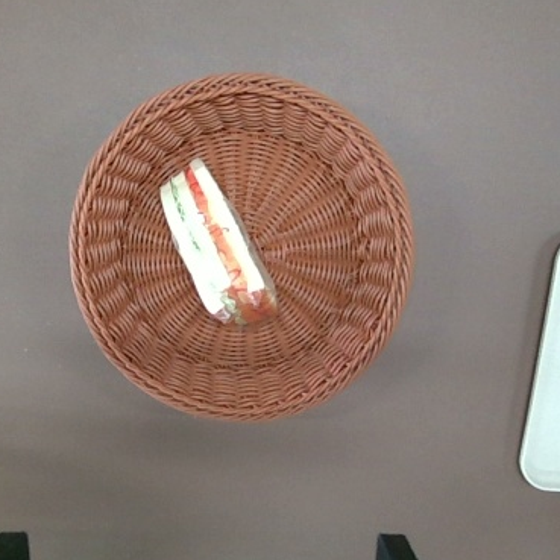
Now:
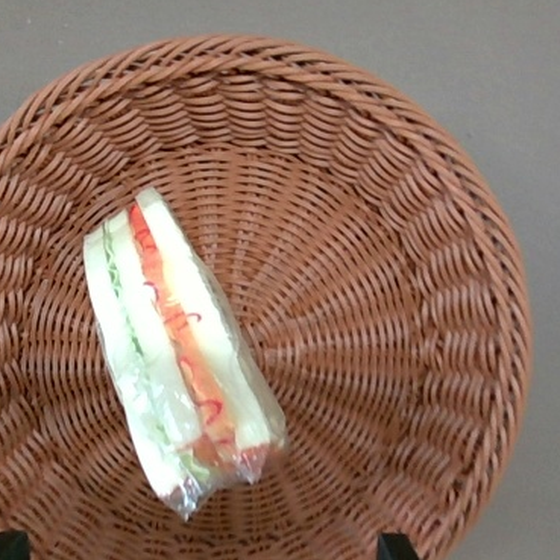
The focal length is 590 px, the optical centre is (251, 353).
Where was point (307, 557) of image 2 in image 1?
[291, 373]
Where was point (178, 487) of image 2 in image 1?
[221, 309]
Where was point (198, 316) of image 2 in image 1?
[227, 229]
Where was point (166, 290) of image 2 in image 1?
[209, 216]
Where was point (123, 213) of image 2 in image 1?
[182, 173]
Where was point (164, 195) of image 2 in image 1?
[205, 161]
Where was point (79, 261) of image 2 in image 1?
[156, 201]
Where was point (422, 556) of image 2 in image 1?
[353, 365]
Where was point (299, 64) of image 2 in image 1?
[280, 88]
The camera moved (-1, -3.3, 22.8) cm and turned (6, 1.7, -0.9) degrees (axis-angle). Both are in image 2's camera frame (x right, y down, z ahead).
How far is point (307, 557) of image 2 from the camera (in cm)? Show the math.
Same point in image 1: (291, 373)
Lens distortion: small
With the camera's turn undone = (291, 373) rotated by (-6, -1.7, 0.9) degrees = (273, 436)
Shift in y = 436 - 557 = -121 px
Pixels from centre = 436 - 353 = 83 px
Depth = (focal length × move down - pixels from centre × move ahead) / shift = (590 × (-3.3) - 83 × 22.8) / (-121) = (-1947 - 1892.4) / (-121) = -3839.4 / (-121) = 31.7 cm
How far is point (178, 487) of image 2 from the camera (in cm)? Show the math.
Same point in image 1: (221, 309)
Lens distortion: small
With the camera's turn undone = (221, 309) rotated by (-6, -1.7, 0.9) degrees = (204, 370)
Shift in y = 370 - 487 = -117 px
Pixels from centre = 370 - 353 = 17 px
Depth = (focal length × move down - pixels from centre × move ahead) / shift = (590 × (-3.3) - 17 × 22.8) / (-117) = (-1947 - 387.6) / (-117) = -2334.6 / (-117) = 20.0 cm
